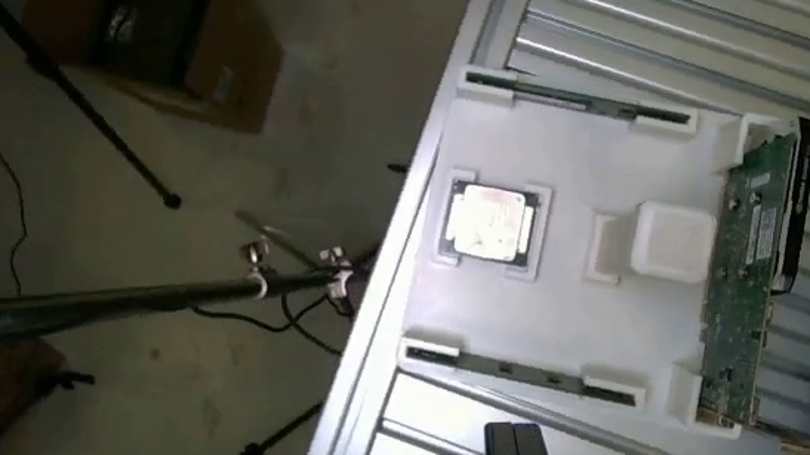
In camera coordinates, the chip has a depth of 353 mm.
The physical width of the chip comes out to 53 mm.
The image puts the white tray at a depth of 365 mm.
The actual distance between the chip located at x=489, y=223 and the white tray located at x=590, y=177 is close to 71 mm.
